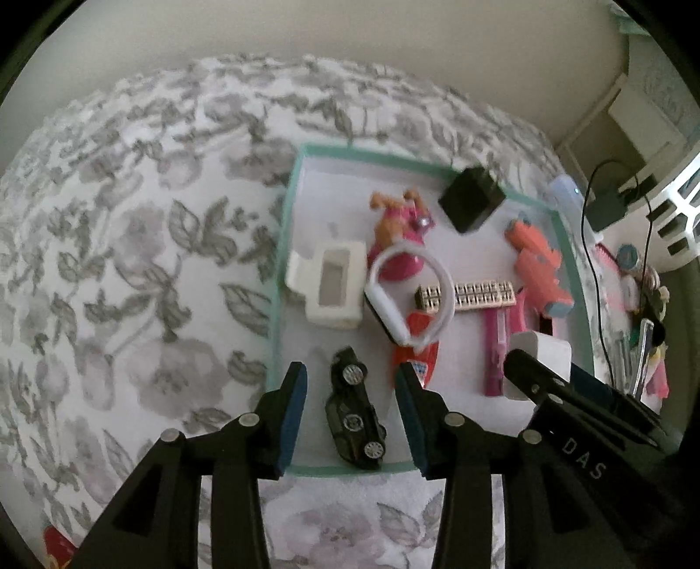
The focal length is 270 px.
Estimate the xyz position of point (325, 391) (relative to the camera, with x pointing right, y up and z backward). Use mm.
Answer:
(-15, -58, -165)

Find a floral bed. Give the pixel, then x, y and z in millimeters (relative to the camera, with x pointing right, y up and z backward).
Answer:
[131, 263], at (-176, 31, -164)

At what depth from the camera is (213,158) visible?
20.5 cm

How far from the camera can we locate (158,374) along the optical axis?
147mm

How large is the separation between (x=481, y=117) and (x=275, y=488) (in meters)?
0.516

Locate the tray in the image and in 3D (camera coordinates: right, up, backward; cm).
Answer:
[280,280], at (-4.0, 1.2, -15.6)

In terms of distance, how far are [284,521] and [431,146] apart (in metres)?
0.371

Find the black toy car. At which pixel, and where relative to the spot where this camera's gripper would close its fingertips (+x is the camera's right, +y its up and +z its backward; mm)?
(353, 420), offset (3, -29, -4)

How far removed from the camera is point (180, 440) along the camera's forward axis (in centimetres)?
6.4

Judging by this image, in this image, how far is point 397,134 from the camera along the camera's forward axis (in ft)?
0.821

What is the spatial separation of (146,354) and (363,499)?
0.594ft

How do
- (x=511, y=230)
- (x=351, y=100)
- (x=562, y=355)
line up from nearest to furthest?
(x=562, y=355) → (x=511, y=230) → (x=351, y=100)

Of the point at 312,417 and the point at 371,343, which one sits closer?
the point at 312,417

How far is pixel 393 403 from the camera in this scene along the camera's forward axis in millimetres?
170

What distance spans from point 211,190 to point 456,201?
0.212m

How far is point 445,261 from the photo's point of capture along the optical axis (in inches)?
8.26

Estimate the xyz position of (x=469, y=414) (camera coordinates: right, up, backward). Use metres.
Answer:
(0.090, -0.085, -0.176)

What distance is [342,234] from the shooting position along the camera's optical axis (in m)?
0.199

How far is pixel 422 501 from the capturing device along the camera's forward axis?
5.95 inches

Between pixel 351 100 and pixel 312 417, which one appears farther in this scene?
pixel 351 100
